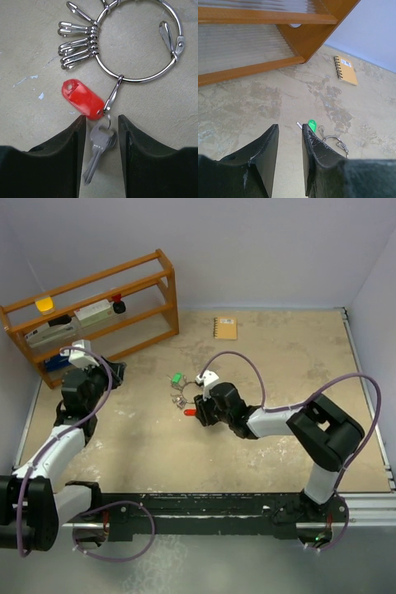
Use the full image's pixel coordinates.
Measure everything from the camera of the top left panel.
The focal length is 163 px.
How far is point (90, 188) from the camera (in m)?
0.156
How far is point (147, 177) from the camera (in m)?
0.057
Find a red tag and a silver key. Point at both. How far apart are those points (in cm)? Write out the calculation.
Red tag: pixel (82, 99), depth ≈ 15.3 cm
Silver key: pixel (98, 148), depth ≈ 14.4 cm
Difference in the image plane ≈ 4.7 cm
Depth difference = 15.3 − 14.4 = 0.9 cm
Total distance = √(difference in the image plane² + depth difference²) = √(4.7² + 0.9²) = 4.8 cm
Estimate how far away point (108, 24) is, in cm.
15.9
